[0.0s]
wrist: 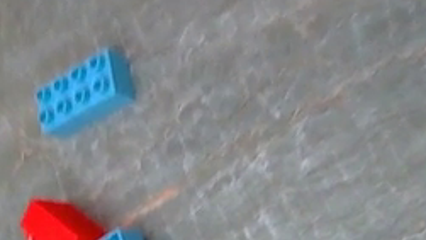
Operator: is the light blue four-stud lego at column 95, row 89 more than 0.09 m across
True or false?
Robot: False.
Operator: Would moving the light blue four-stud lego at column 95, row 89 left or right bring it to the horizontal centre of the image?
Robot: right
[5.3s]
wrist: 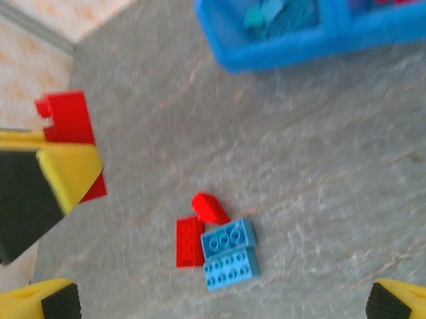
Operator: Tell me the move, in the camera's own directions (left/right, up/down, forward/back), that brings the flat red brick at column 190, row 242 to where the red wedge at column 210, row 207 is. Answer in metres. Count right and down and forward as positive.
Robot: (+0.027, -0.047, -0.020)
